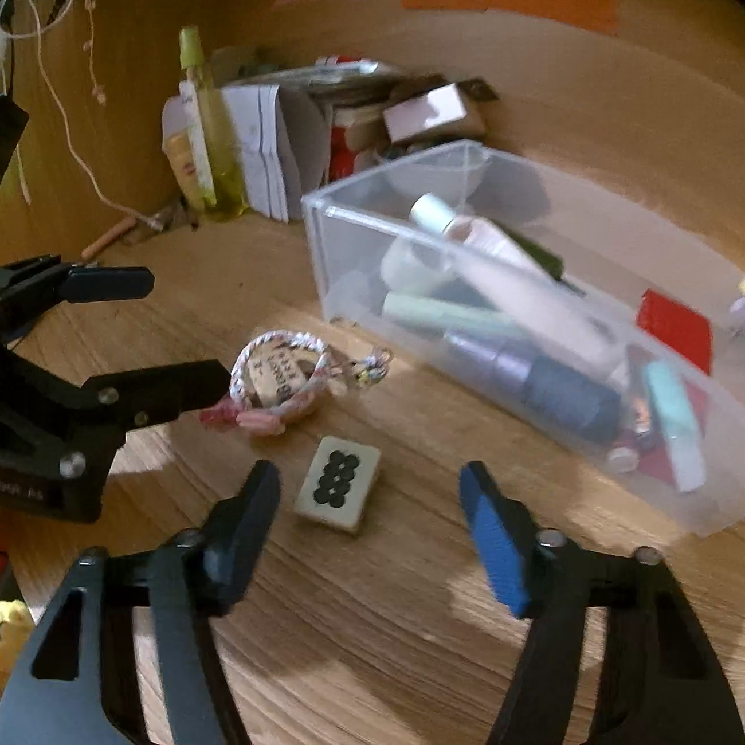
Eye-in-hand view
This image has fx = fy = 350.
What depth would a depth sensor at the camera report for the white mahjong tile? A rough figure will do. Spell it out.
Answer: Thirteen centimetres.
